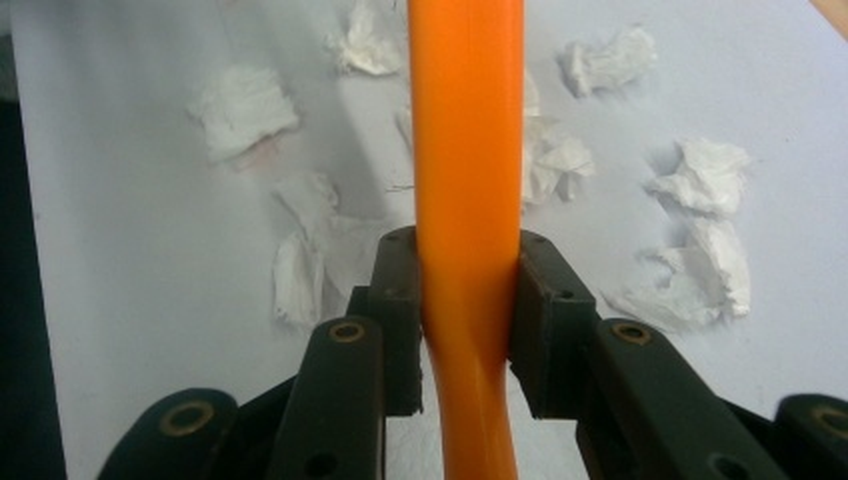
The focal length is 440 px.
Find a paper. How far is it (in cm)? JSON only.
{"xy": [243, 109], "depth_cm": 22.9}
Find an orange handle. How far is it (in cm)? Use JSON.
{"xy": [467, 33], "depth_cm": 7.7}
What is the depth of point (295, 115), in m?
0.23
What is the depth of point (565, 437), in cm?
18.7
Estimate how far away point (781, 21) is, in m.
0.30
